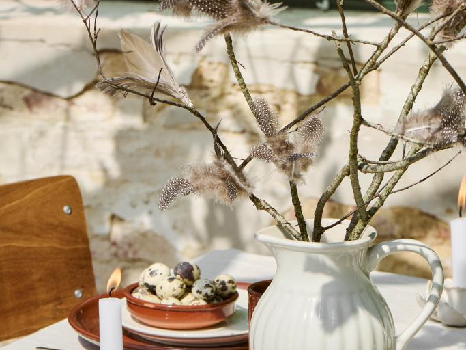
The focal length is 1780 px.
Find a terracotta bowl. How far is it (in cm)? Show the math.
Pixel: (178, 312)
Edge pixels: (128, 309), (230, 314)
Apparent size = √((230 − 128)² + (314 − 309)²) = 102 px
True size ≈ 11.8 cm
Depth = focal length × true size / apparent size = 1780 × 11.8 / 102 = 205.9 cm
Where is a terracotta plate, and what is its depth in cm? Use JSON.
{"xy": [152, 348], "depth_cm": 197.9}
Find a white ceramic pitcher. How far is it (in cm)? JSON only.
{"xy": [328, 322], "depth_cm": 174.3}
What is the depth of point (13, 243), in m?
2.38
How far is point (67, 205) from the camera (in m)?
2.48
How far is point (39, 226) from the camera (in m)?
2.42
